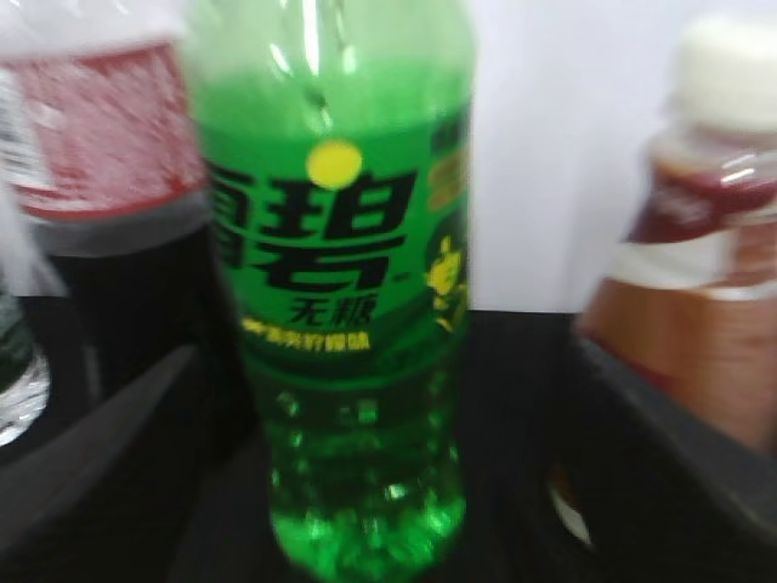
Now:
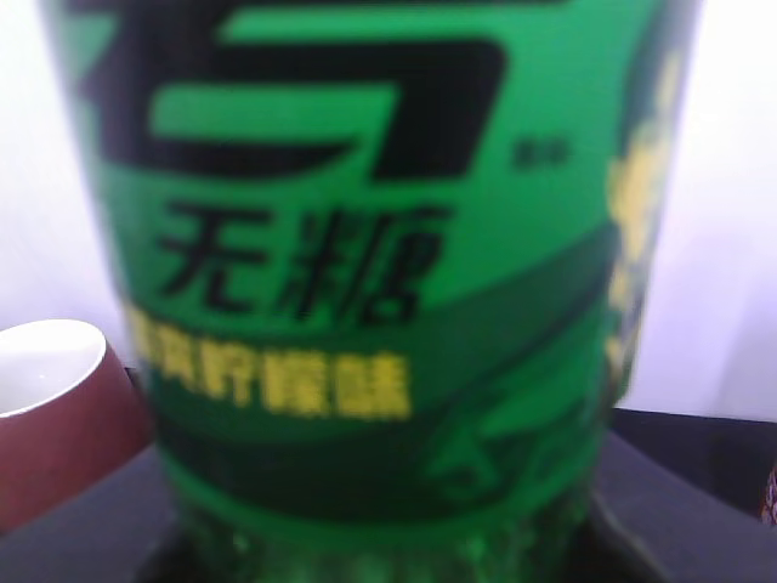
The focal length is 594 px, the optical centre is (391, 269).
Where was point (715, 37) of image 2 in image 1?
out of view
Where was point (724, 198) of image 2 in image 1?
[569, 24]
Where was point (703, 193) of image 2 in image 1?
[542, 17]
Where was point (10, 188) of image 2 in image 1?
out of view
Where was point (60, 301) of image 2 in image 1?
out of view
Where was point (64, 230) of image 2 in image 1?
out of view
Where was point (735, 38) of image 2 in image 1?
out of view
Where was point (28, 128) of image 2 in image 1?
out of view
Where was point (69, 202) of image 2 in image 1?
out of view
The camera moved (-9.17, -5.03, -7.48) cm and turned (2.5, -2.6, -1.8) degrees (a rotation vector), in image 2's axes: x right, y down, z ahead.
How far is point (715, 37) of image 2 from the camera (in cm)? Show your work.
In image 1: out of view, so can't triangulate
Estimated depth: about 28.4 cm
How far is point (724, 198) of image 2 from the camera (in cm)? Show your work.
In image 1: (569, 24)
Lens distortion: small
Corrected for the turn = (569, 24) rotated by (-2.5, 2.6, 1.8) degrees = (603, 56)
Disparity in y = 56 - 198 = -142 px
Pixels from centre = 56 - 269 = -213 px
Depth = (focal length * move down - pixels from centre * move ahead) / disparity = (594 * (-5.03) - (-213) * (-7.48)) / (-142) = (-2987.82 - 1593.24) / (-142) = -4581.06 / (-142) = 32.3 cm
